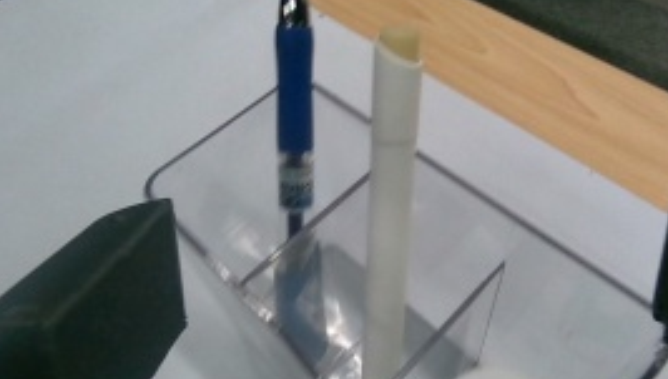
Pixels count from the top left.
does the white pen located at (390, 222) sit further than 0.063 m away from the lens
1) Yes 2) No

1)

whats closer to the camera the organizer located at (217, 151) or the point at (518, 89)
1) the organizer located at (217, 151) 2) the point at (518, 89)

1)

Between the point at (430, 259) and the point at (460, 212), which is nearer the lens?
1) the point at (430, 259) 2) the point at (460, 212)

2)

Who's closer to the camera, the point at (96, 56) or the blue pen located at (295, 81)?
1) the point at (96, 56) 2) the blue pen located at (295, 81)

2)

Camera-to-point at (355, 212) range?
1) 0.07 m 2) 0.04 m 3) 0.16 m 4) 0.02 m

3)

How far is the point at (360, 53) from me, looking through this camera?
1) 0.34 m 2) 0.08 m 3) 0.17 m 4) 0.68 m

1)

